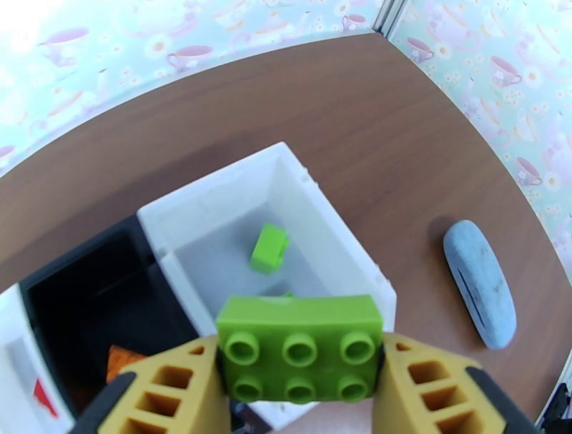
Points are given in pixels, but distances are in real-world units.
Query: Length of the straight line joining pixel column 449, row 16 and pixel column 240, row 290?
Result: 55.5 cm.
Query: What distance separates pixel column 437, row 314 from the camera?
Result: 27.1 cm.
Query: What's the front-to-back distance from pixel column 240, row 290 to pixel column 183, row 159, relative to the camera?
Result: 4.5 cm.
